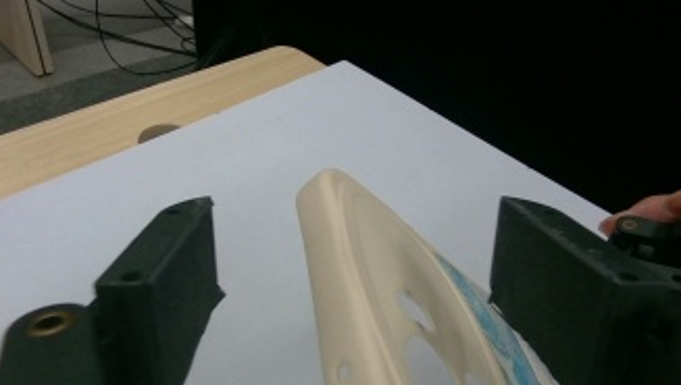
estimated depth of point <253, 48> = 142.4 centimeters
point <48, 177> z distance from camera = 35.6 centimeters
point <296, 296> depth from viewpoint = 30.6 centimeters
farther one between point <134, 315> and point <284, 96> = point <284, 96>
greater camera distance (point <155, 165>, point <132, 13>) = point <132, 13>
